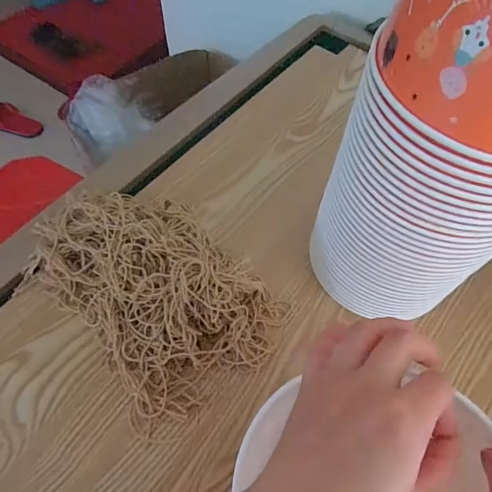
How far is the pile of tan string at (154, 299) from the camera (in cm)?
41.1
